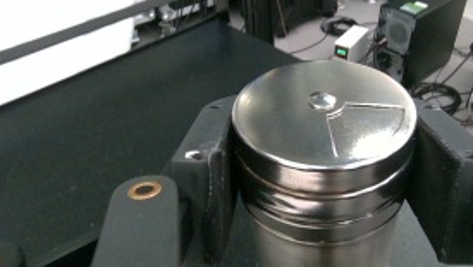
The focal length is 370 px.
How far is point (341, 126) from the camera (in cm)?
7.4
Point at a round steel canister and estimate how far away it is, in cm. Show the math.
Position in the image: (325, 112)
Opposite edges: (243, 186), (403, 186)
Span in the image = 403 - 243 = 160 px
Real span: about 3.3 cm
Distance from the camera = focal length * real span / span in the image = 370 * 3.3 / 160 = 7.6 cm
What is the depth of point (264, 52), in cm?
26.5
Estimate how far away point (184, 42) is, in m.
0.28
